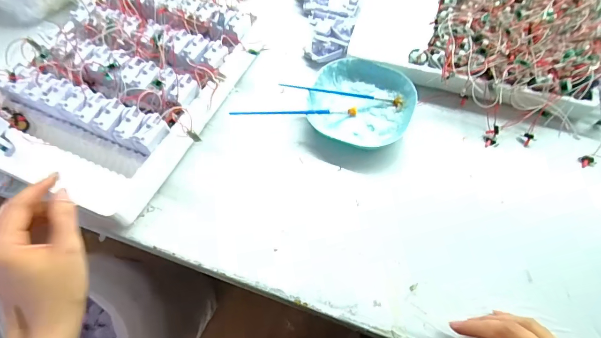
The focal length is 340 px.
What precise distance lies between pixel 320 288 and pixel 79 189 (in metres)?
0.27

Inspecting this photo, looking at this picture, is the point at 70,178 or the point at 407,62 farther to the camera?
the point at 407,62

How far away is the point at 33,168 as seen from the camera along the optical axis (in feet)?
1.21

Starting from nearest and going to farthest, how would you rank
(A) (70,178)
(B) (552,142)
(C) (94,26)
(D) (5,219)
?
(D) (5,219)
(A) (70,178)
(B) (552,142)
(C) (94,26)

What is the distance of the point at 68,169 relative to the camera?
37.1cm

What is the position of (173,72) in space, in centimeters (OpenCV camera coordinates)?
(-15.3, -11.6, 41.0)

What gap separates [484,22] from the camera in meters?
0.47

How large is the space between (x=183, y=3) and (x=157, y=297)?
54.9cm

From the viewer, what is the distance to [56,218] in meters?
0.30

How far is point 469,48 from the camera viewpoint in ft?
1.42

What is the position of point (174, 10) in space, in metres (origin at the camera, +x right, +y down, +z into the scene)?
(-0.170, -0.215, 0.462)

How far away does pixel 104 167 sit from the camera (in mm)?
377

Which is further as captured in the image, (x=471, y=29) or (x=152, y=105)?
(x=471, y=29)

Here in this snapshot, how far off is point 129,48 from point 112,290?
449 millimetres

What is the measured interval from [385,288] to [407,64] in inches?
11.65

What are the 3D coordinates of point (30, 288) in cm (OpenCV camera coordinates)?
(-22.6, 10.0, 28.2)

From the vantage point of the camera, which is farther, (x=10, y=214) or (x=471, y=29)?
(x=471, y=29)

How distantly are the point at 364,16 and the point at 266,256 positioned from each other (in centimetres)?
39.6

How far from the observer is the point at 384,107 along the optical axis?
0.45 metres

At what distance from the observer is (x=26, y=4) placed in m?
0.53

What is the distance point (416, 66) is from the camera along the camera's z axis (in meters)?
0.45

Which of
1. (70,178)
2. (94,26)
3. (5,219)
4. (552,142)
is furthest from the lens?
(94,26)

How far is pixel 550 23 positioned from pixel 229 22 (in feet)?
1.41
